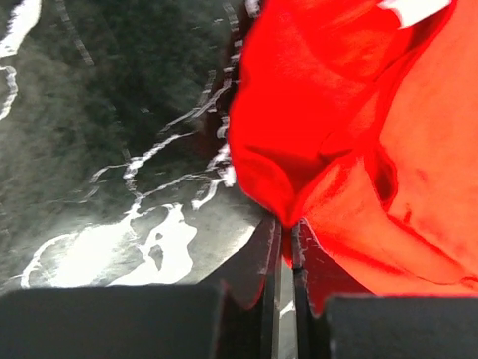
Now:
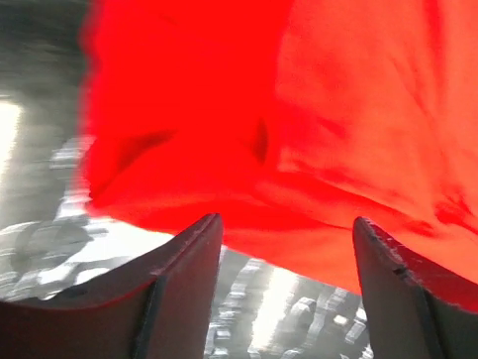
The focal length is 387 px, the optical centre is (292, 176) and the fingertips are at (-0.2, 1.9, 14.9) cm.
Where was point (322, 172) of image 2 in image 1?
[415, 220]
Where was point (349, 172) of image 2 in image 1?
[433, 223]
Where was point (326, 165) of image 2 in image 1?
[418, 214]
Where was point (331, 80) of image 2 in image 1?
[433, 135]
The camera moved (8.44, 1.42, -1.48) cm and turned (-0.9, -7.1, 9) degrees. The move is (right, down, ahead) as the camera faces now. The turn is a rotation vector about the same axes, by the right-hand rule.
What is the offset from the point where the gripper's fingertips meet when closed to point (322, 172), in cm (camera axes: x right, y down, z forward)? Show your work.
Same point in image 1: (415, 220)
Lens distortion: small
With the camera's turn undone = (415, 220) rotated by (0.9, 7.1, -9) degrees = (475, 191)
Parallax in x = 475 - 322 = 153 px
Pixels from centre = 475 - 292 = 183 px
Depth = (focal length * move right - pixels from centre * move ahead) / parallax = (387 * 8.44 - 183 * (-1.48)) / 153 = (3266.28 - (-270.84)) / 153 = 3537.12 / 153 = 23.1 cm
Right of the camera = (x - centre x) * depth / focal length = (322 - 292) * 23.1 / 387 = 1.8 cm
Down from the camera = (y - centre y) * depth / focal length = (172 - 176) * 23.1 / 387 = -0.2 cm
From the fingertips = (right, down, depth) - fingertips = (1.8, -0.2, 23.1) - (-0.2, 1.9, 14.9) = (2.0, -2.1, 8.2) cm
Between the fingers? no
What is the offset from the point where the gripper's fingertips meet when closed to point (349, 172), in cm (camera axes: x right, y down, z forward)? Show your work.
Same point in image 1: (433, 223)
Lens distortion: small
With the camera's turn undone = (433, 223) rotated by (0.9, 7.1, -9) degrees = (495, 192)
Parallax in x = 495 - 349 = 146 px
Pixels from centre = 495 - 292 = 203 px
Depth = (focal length * move right - pixels from centre * move ahead) / parallax = (387 * 8.44 - 203 * (-1.48)) / 146 = (3266.28 - (-300.44)) / 146 = 3566.72 / 146 = 24.4 cm
Right of the camera = (x - centre x) * depth / focal length = (349 - 292) * 24.4 / 387 = 3.6 cm
Down from the camera = (y - centre y) * depth / focal length = (172 - 176) * 24.4 / 387 = -0.3 cm
From the fingertips = (right, down, depth) - fingertips = (3.6, -0.3, 24.4) - (-0.2, 1.9, 14.9) = (3.8, -2.2, 9.5) cm
Between the fingers? no
